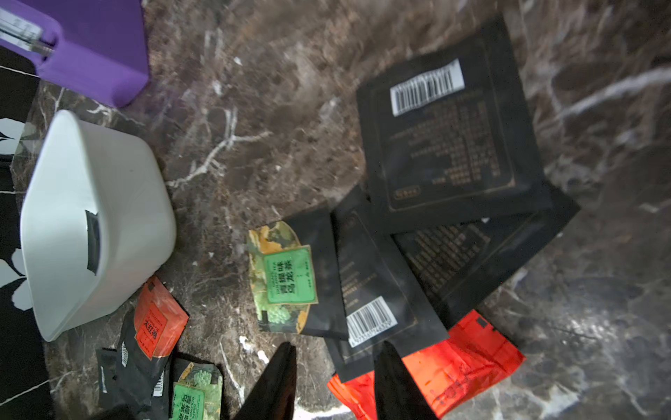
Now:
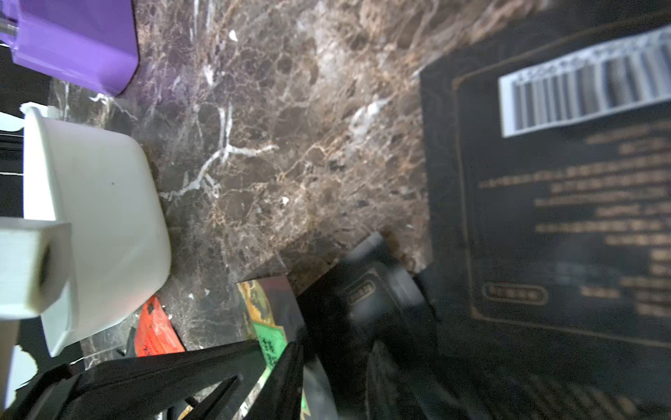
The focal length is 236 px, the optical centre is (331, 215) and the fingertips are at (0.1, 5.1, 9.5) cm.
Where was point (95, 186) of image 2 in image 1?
[120, 171]
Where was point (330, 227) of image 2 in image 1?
[309, 179]
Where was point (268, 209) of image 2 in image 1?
[265, 176]
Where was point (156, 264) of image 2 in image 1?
[165, 237]
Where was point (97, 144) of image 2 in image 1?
[117, 140]
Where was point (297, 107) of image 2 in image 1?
[286, 105]
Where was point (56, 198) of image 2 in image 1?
[92, 177]
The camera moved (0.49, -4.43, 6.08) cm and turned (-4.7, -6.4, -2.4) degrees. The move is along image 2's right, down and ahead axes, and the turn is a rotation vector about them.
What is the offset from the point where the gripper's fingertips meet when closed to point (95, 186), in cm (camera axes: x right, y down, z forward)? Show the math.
In image 1: (120, 171)
Lens distortion: small
Corrected for the turn = (120, 171) rotated by (4.7, 6.4, 2.4) degrees = (162, 148)
Shift in x = 162 - 95 = 67 px
Pixels from centre = 162 - 331 = -169 px
Depth = (focal length · move right - pixels from centre · move ahead) / shift = (236 · 0.49 - (-169) · 6.08) / 67 = (115.64 - (-1027.52)) / 67 = 1143.16 / 67 = 17.1 cm
Right of the camera ≈ -17.2 cm
Down from the camera ≈ -2.0 cm
Offset = (right, down, depth) - fingertips = (-17.2, -2.0, 17.1) - (0.1, 5.1, 9.5) = (-17.3, -7.1, 7.6) cm
Between the fingers? no
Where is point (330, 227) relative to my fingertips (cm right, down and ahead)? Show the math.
In image 1: (309, 179)
Lens distortion: small
Corrected for the turn = (309, 179) rotated by (4.7, 6.4, 2.4) degrees = (337, 159)
Shift in y = 159 - 227 = -68 px
Pixels from centre = 159 - 215 = -56 px
Depth = (focal length · move down - pixels from centre · move ahead) / shift = (236 · (-4.43) - (-56) · 6.08) / (-68) = (-1045.48 - (-340.48)) / (-68) = -705 / (-68) = 10.4 cm
Right of the camera = (x - centre x) · depth / focal length = (330 - 331) · 10.4 / 236 = 0.0 cm
Down from the camera = (y - centre y) · depth / focal length = (227 - 215) · 10.4 / 236 = 0.5 cm
Offset = (right, down, depth) - fingertips = (0.0, 0.5, 10.4) - (0.1, 5.1, 9.5) = (-0.1, -4.6, 0.9) cm
Between the fingers? no
